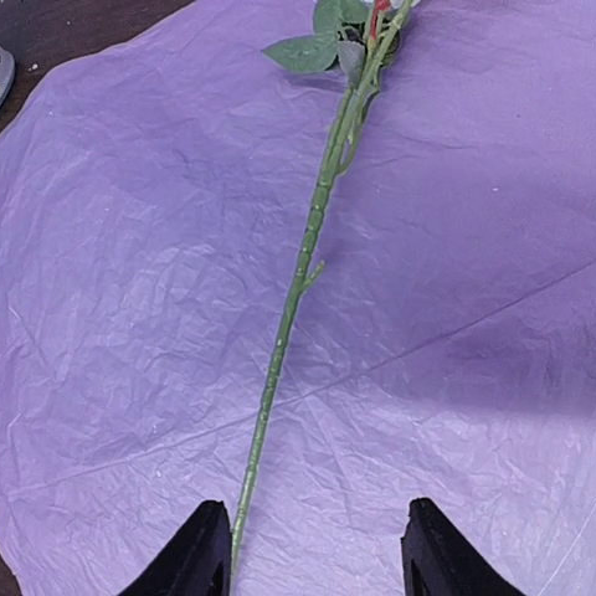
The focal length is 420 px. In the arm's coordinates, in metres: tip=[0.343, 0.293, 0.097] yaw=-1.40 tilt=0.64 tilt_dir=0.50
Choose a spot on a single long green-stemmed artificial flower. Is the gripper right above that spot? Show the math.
Single long green-stemmed artificial flower: pixel (308, 242)
Going straight down, the gripper lands at: (360, 456)
Gap right in the image ≈ -0.020 m
Gap up in the image ≈ 0.095 m
Image right, in the arm's axes = (cos(yaw), sin(yaw)) = (cos(-1.40), sin(-1.40)) = (0.170, -0.985)
Image up, in the arm's axes = (-sin(yaw), cos(yaw)) = (0.985, 0.170)
Move = gap right × image right + gap up × image up = -0.020 × (0.170, -0.985) + 0.095 × (0.985, 0.170) = (0.090, 0.036) m
Target = tip + move = (0.343, 0.293) + (0.090, 0.036) = (0.433, 0.329) m
Distance to move = √(0.090² + 0.036²) = 0.097 m
Lined up (within 0.02 m)? 0.097 ≥ 0.02, so no
